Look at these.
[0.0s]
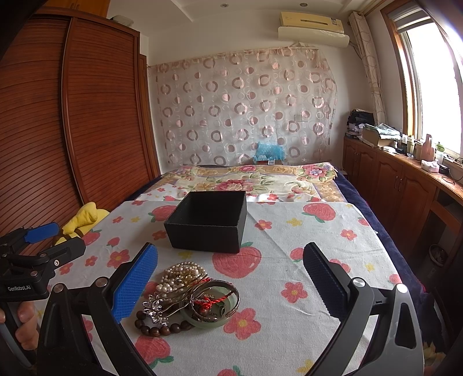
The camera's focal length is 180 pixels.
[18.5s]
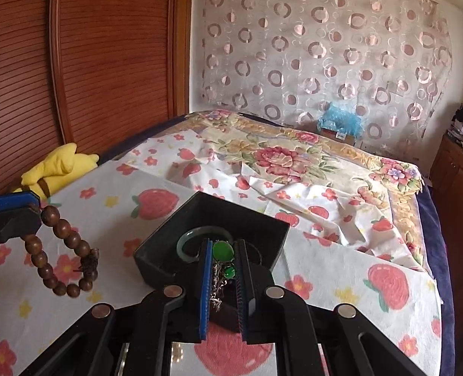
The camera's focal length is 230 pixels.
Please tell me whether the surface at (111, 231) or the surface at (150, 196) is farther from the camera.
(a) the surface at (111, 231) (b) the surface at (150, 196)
b
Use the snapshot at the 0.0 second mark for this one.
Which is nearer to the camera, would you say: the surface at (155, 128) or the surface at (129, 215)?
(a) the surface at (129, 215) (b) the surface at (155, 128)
a
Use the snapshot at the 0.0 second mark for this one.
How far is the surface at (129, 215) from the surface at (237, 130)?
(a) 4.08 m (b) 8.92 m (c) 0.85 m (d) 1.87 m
d
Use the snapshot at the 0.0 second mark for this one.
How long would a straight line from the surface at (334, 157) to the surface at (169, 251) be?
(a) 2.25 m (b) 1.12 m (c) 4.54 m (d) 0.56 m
a
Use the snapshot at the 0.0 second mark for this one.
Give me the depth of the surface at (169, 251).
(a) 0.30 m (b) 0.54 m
a
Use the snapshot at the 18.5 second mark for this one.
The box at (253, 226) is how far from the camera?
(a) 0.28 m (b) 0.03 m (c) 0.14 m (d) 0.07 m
a
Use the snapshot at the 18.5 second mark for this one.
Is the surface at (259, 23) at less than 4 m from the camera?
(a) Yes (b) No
a
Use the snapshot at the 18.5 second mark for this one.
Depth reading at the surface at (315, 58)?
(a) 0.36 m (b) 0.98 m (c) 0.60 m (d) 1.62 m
d
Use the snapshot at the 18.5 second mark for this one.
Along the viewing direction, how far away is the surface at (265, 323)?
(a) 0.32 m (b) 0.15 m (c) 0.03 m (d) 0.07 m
d
